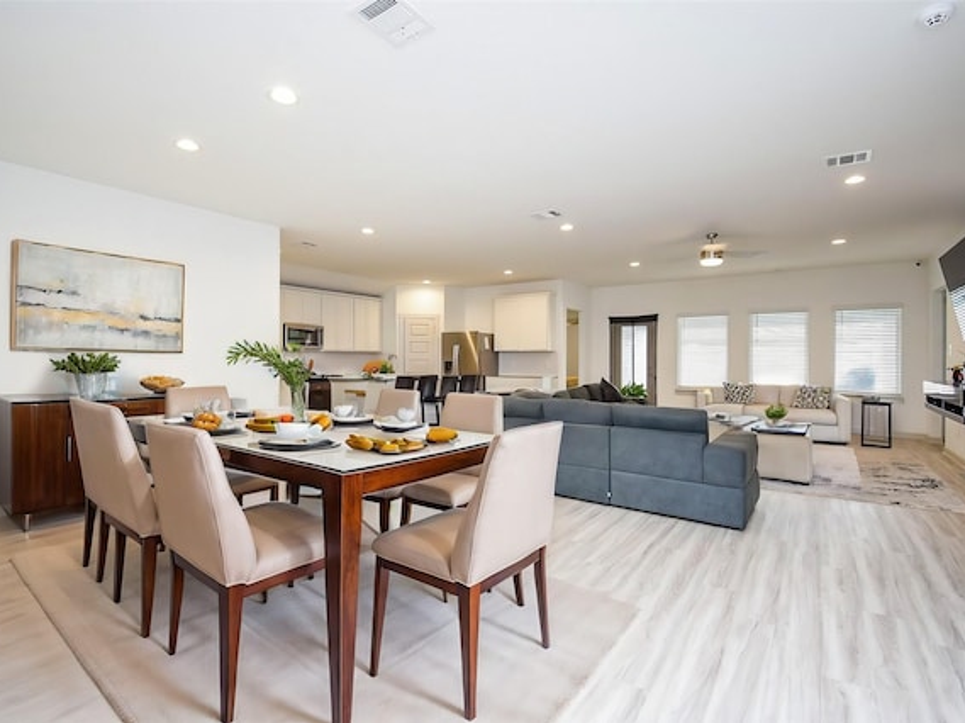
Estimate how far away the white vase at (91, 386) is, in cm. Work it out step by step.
Endpoints: (73, 378), (108, 378)
Real size: about 25.6 cm
Size in the image = 108 - 73 = 35 px
Focal length: about 490 px
Distance from the camera = focal length * real size / size in the image = 490 * 25.6 / 35 = 358.4 cm
